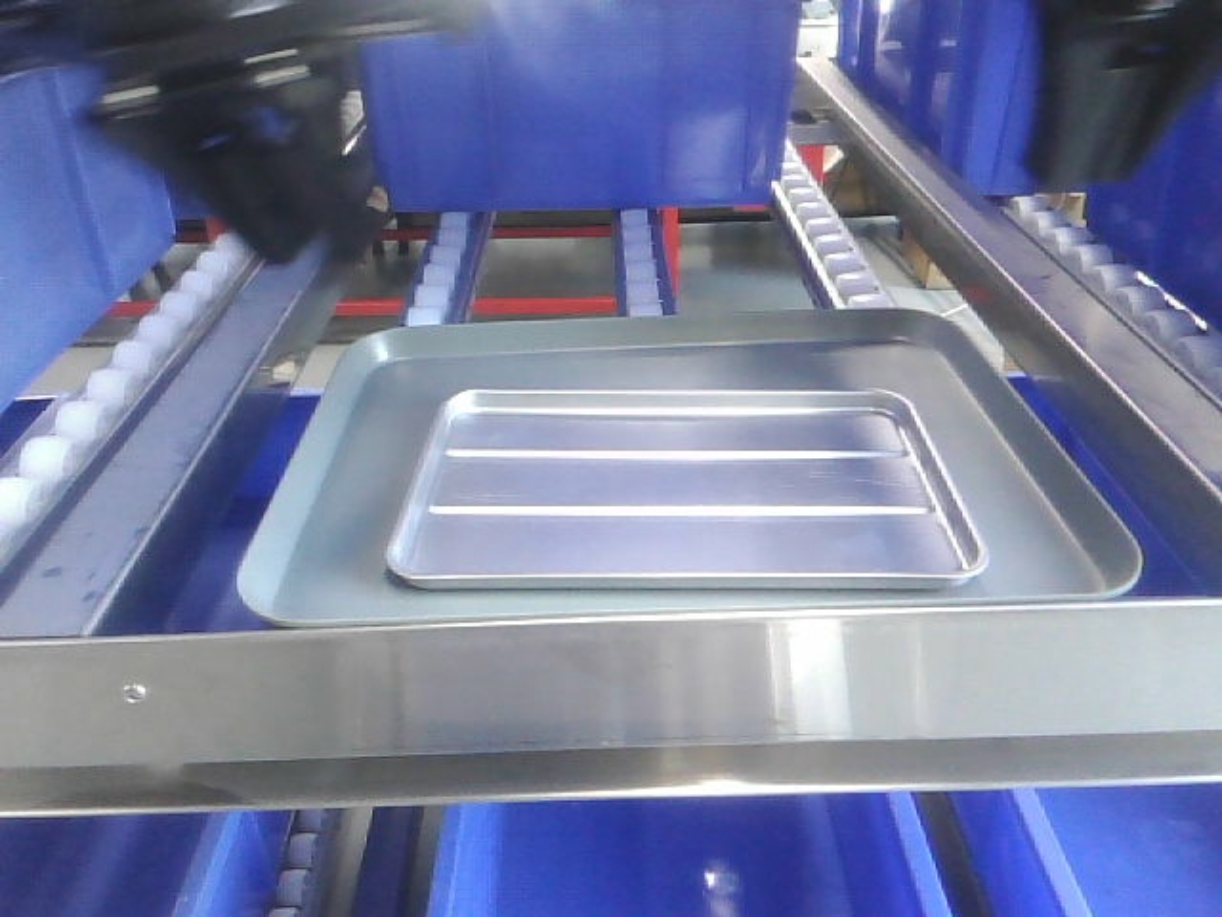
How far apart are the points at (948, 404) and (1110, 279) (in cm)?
26.1
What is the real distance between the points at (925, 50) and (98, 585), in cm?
77.5
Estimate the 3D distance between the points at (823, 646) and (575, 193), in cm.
52.5
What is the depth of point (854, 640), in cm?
33.5
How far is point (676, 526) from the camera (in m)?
0.406
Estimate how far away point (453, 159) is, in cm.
75.0
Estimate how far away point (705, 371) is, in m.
0.534
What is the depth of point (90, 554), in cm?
37.9
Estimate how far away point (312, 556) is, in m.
0.400
